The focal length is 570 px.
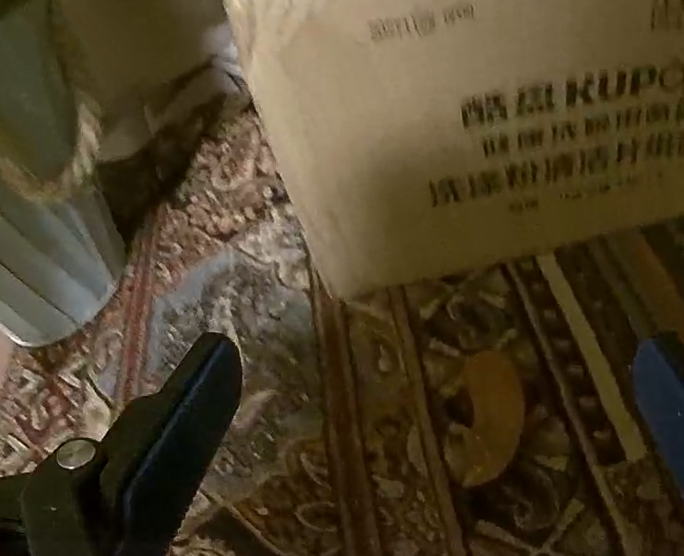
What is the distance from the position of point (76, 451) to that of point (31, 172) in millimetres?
175

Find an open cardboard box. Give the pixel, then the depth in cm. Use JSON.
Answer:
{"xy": [526, 96], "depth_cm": 17.5}

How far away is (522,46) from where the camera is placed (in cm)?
16.0

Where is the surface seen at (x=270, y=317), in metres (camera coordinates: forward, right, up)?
(0.259, -0.033, -0.018)

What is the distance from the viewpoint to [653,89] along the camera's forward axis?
17.4cm

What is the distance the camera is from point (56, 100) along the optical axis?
0.219 meters

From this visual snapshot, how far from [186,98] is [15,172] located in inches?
7.62

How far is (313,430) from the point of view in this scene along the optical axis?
21.6 centimetres

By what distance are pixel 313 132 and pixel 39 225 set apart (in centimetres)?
14.3

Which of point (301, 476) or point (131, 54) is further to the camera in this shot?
point (131, 54)

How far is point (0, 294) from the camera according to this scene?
245 millimetres

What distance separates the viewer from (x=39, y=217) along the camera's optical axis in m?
0.232

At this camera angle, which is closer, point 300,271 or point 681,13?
point 681,13

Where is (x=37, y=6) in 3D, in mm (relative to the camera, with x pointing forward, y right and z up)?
(193, -133, 104)

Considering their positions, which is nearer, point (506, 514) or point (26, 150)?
point (506, 514)

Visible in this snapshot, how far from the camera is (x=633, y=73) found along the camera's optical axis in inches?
6.62

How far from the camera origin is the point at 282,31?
154mm

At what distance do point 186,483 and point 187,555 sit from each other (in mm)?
123
